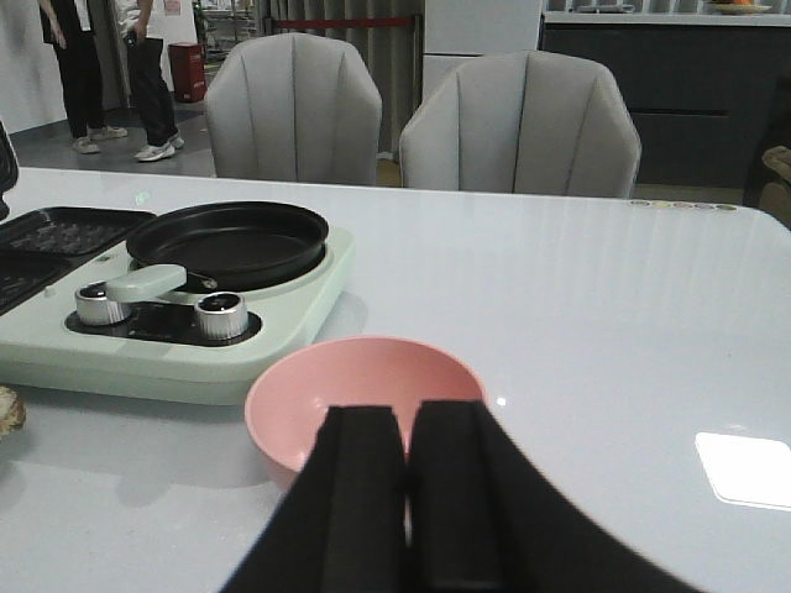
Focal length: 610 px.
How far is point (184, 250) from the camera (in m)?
0.533
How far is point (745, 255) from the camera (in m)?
0.682
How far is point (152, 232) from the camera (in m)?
0.528
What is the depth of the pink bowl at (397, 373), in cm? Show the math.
Real size ≈ 13.0 cm
Edges: (251, 433), (460, 361)
Size in pixels = √((460 - 251)² + (433 - 361)²) = 221 px
Distance from the camera = focal length · real size / size in pixels = 610 · 13.0 / 221 = 35.9 cm
